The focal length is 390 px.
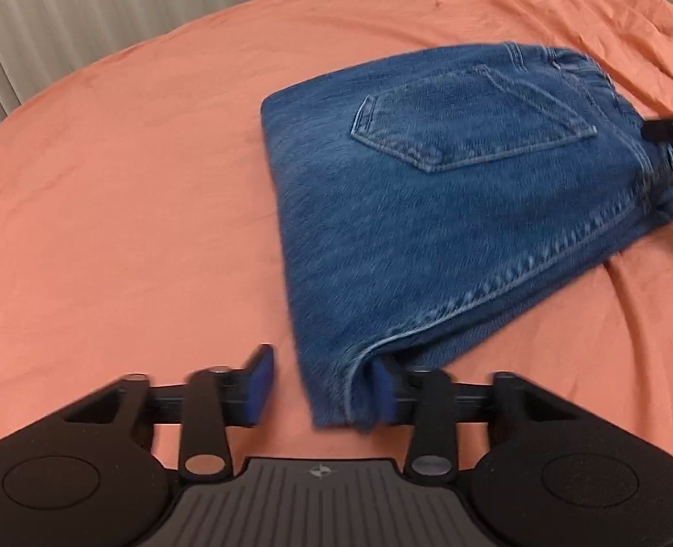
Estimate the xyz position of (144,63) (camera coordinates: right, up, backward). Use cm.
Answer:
(-34.9, 38.3, -56.9)

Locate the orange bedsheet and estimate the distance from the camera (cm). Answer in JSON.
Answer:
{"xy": [112, 206], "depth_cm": 28.5}

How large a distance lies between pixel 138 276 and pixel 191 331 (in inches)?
2.48

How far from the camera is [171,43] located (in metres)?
0.628

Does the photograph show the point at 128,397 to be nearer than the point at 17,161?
Yes

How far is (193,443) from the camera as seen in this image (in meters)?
0.067

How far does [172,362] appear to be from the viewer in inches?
7.72

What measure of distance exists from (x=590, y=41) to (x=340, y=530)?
61.5 cm

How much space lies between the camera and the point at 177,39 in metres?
0.634

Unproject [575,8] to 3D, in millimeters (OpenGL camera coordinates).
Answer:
(420, 446, -452)

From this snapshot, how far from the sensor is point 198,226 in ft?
0.832

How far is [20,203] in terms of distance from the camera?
0.339 metres

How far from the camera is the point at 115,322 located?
0.213 m

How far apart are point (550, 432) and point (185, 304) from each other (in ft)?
0.665

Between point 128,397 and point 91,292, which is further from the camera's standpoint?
point 91,292

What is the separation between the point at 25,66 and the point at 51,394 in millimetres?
1419

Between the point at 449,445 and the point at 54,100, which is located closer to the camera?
the point at 449,445

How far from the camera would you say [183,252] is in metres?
0.241
